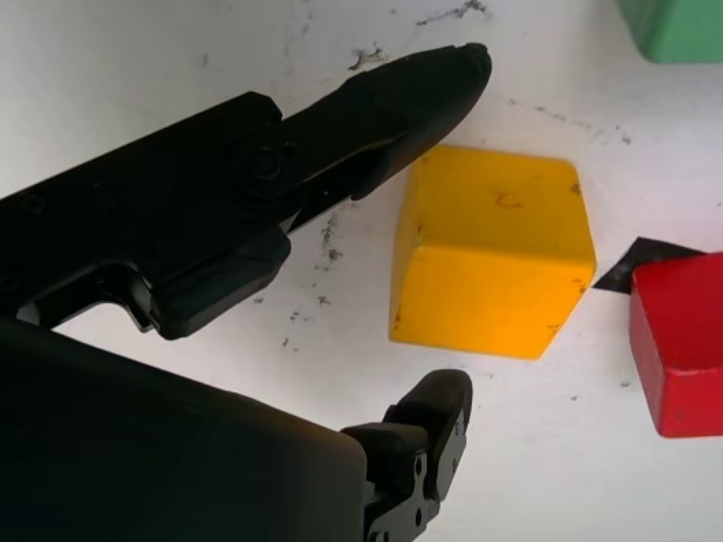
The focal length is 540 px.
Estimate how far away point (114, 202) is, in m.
0.08
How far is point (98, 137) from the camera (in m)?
0.18
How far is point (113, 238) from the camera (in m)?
0.08
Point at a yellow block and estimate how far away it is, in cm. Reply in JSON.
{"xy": [493, 250], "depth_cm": 14.2}
